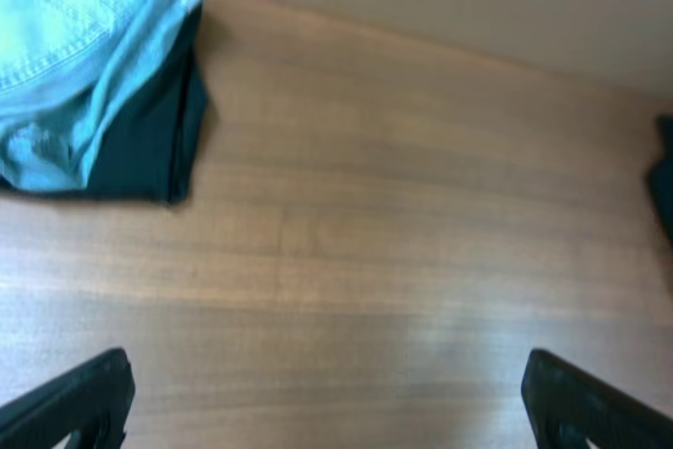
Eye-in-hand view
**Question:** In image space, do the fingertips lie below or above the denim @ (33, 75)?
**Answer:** Below.

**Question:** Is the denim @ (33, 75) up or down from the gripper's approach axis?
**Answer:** Up.

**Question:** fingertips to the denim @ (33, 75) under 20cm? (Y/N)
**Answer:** N.

